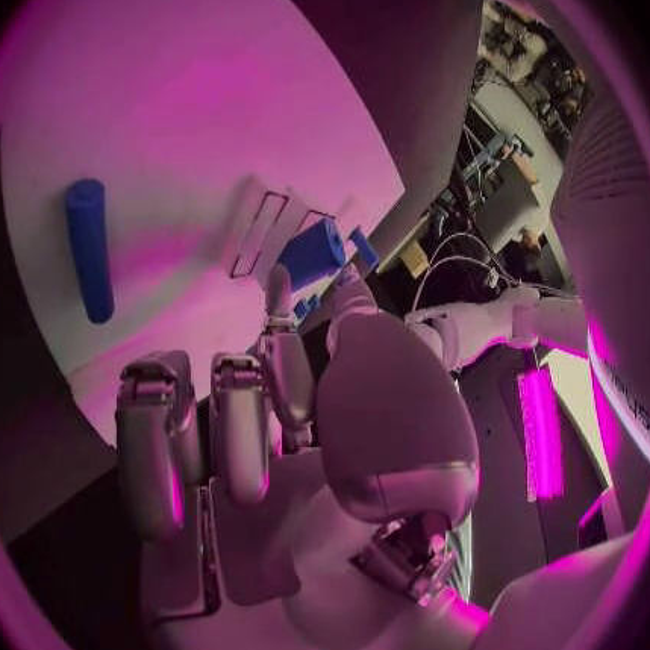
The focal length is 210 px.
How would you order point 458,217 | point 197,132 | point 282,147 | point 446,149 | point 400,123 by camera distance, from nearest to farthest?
point 197,132 → point 282,147 → point 400,123 → point 446,149 → point 458,217

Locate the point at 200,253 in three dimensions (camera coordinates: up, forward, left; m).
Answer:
(0.034, 0.104, 0.073)

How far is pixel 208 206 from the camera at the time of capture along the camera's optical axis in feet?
0.28

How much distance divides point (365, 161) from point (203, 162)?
13.7cm

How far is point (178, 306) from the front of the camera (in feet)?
0.38

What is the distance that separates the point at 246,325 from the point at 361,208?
0.17 metres

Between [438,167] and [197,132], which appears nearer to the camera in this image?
[197,132]

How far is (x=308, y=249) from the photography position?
13.1 centimetres

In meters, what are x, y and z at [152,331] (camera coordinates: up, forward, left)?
(-0.003, 0.109, 0.118)

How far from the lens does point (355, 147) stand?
0.13 m

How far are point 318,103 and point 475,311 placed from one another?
1.449 ft

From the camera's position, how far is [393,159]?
18.9cm

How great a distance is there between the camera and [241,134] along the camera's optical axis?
72mm

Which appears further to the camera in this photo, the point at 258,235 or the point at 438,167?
the point at 438,167

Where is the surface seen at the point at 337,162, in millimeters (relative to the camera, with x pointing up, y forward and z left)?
(96, 134, -10)

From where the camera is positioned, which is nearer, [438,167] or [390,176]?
[390,176]

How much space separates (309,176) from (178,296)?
0.358ft

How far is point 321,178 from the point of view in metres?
0.14

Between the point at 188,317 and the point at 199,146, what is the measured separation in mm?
104

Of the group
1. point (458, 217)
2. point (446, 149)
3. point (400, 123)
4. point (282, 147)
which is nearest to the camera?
point (282, 147)

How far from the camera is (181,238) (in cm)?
8.6

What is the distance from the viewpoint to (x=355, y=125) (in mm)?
115
